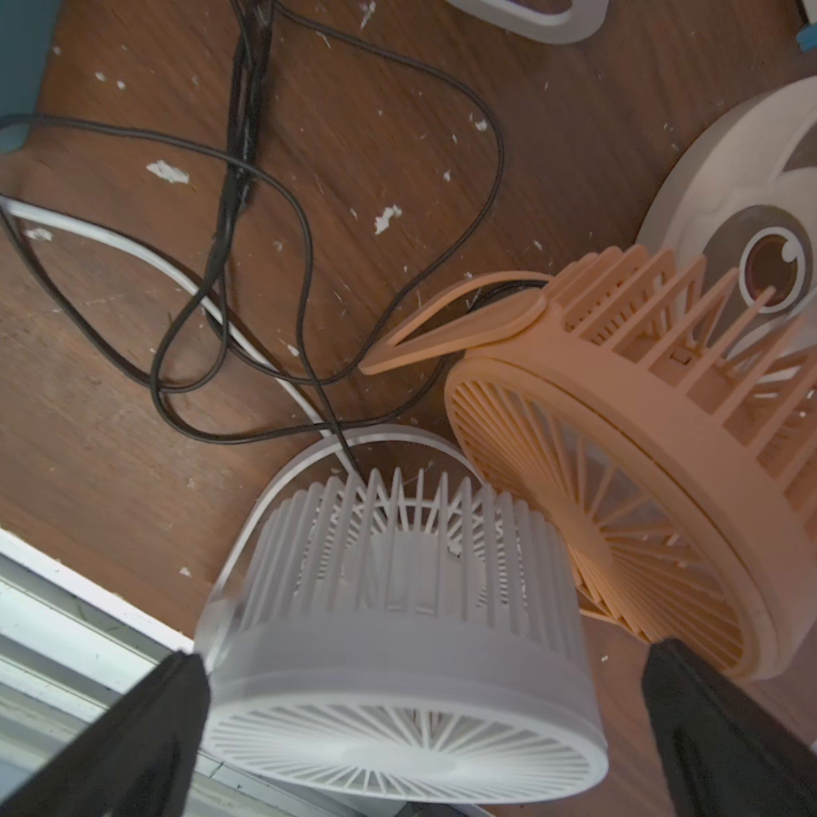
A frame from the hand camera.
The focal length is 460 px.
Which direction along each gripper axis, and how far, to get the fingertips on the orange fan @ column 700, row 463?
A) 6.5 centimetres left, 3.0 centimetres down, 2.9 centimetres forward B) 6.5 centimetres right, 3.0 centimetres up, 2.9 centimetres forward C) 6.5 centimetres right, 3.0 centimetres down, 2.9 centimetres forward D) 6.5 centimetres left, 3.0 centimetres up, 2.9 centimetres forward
B

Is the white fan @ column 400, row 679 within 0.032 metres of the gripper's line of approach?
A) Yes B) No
A

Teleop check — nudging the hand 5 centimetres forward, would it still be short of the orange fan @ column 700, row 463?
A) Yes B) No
B

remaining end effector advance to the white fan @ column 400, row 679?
0.9 centimetres

